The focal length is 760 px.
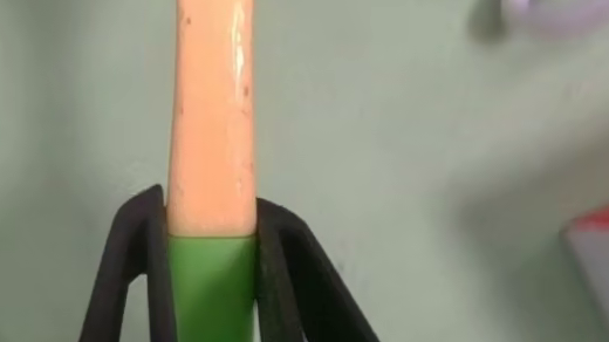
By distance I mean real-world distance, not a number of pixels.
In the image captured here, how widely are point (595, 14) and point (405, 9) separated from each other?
4.2cm

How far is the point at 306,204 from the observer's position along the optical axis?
0.191 m

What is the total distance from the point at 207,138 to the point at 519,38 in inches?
4.33

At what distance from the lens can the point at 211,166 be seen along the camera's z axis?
11.4 cm

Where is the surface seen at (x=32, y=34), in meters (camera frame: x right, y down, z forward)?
(-0.069, -0.035, 0.187)

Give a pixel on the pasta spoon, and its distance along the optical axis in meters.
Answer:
(212, 53), 0.114 meters

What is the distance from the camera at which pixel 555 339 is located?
0.643 feet

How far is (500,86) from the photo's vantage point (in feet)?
0.650

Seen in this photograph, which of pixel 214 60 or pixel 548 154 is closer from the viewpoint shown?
pixel 214 60

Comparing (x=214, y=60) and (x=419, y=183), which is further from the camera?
(x=419, y=183)

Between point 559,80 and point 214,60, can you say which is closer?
point 214,60

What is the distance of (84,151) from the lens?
186mm

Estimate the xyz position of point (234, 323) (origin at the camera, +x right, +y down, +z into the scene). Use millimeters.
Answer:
(-11, 23, 115)

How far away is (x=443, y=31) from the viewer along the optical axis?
197 millimetres

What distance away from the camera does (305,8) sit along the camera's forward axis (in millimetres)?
194

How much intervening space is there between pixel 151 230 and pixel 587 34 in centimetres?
13.3

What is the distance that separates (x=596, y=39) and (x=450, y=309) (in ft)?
0.240

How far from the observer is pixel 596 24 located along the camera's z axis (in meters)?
0.201
